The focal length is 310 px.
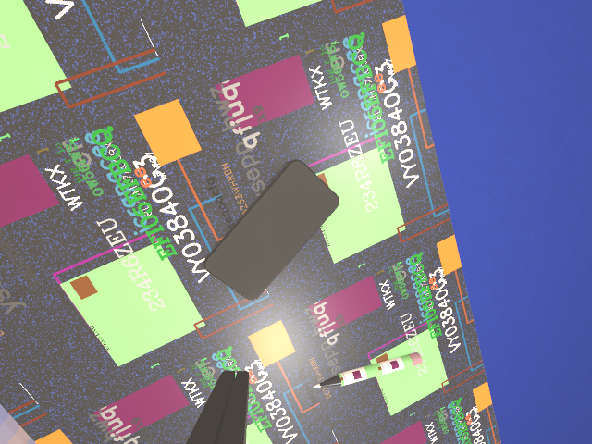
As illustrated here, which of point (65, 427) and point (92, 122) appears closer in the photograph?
point (92, 122)

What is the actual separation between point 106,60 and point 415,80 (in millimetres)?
298

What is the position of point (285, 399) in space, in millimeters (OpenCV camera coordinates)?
(-13, 221, 389)

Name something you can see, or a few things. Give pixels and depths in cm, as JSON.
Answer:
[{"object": "phone", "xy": [272, 230], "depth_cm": 32.6}, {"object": "marker", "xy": [372, 370], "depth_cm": 39.7}]

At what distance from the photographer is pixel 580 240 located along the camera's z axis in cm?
156.7

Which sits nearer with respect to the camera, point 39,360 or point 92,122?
point 92,122

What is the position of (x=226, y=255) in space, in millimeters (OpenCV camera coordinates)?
(-72, 35, 320)

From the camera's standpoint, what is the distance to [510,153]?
4.393ft

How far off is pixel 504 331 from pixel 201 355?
1747 millimetres

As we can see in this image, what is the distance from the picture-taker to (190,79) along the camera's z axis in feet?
0.93

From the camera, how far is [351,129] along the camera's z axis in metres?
0.33

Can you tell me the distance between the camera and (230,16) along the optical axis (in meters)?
0.28

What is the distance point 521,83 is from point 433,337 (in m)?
1.33

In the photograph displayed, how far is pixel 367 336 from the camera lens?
39.8 cm

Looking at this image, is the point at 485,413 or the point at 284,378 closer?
the point at 284,378

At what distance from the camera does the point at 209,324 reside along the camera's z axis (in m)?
0.34

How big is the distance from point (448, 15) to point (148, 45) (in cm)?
125.2

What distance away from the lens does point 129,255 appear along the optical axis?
11.99 inches
